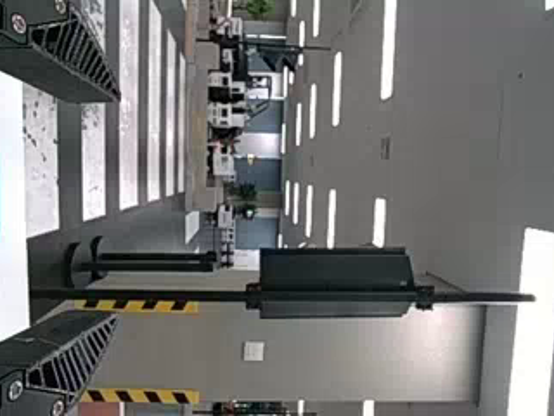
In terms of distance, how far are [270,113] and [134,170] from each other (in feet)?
25.954

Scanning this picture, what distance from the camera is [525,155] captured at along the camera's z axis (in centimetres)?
227.6

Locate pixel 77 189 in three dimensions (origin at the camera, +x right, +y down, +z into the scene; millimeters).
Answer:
(-1304, -119, 2359)

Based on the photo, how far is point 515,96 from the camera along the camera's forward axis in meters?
2.379

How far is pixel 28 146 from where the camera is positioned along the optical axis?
1.805 metres

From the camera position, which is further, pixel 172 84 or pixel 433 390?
pixel 172 84

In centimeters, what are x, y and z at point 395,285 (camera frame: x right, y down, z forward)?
(54.4, 35.6, 176.4)

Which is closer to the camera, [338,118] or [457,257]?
[457,257]

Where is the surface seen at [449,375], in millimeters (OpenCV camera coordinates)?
(1162, 1134, 2598)

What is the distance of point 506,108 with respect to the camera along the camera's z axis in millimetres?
2448

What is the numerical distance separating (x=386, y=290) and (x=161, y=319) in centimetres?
145.4

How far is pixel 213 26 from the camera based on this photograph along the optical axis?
7.091 m

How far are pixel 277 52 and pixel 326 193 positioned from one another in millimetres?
2780

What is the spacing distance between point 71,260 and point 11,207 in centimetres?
198.7

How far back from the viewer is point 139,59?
11.970 ft

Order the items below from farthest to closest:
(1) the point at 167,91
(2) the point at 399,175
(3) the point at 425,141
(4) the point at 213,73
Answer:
1. (4) the point at 213,73
2. (1) the point at 167,91
3. (2) the point at 399,175
4. (3) the point at 425,141

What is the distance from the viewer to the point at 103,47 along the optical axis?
2.698 meters

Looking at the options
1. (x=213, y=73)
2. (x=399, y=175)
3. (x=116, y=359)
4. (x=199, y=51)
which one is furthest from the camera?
(x=213, y=73)

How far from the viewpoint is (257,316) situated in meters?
2.450

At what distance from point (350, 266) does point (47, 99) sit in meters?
1.828

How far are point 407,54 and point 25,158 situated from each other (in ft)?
12.075

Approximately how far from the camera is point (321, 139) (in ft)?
25.890
